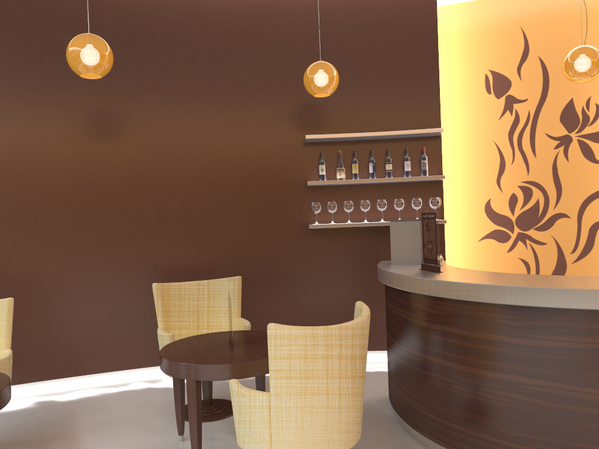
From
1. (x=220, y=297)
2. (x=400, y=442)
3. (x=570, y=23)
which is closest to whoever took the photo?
(x=400, y=442)

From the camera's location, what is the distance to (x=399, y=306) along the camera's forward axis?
3.49 metres

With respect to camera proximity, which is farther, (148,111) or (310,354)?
(148,111)

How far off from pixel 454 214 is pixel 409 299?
2.78 m

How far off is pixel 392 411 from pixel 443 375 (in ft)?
3.27

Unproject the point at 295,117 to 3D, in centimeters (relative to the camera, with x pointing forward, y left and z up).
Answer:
(523, 4, 108)

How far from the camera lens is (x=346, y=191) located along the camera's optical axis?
525 cm

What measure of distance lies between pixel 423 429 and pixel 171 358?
1.63m

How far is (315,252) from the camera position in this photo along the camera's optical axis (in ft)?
17.3

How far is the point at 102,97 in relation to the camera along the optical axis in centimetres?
486

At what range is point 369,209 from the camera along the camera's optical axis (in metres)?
5.10

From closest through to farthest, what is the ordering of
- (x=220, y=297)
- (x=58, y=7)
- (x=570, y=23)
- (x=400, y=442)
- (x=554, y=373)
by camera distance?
1. (x=554, y=373)
2. (x=400, y=442)
3. (x=220, y=297)
4. (x=58, y=7)
5. (x=570, y=23)

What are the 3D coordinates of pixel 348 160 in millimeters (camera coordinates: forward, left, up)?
(5249, -500, 648)

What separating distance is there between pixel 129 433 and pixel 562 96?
5.17m

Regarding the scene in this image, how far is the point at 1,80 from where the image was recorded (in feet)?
14.9

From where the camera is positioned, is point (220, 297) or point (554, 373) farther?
point (220, 297)

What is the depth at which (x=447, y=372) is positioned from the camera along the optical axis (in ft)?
10.0

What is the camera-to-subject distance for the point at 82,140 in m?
4.80

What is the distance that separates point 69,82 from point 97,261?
5.45 feet

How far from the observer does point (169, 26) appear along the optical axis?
5.03 meters

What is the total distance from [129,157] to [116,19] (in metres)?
1.31

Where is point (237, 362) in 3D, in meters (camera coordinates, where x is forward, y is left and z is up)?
(2.97, 0.36, -0.79)
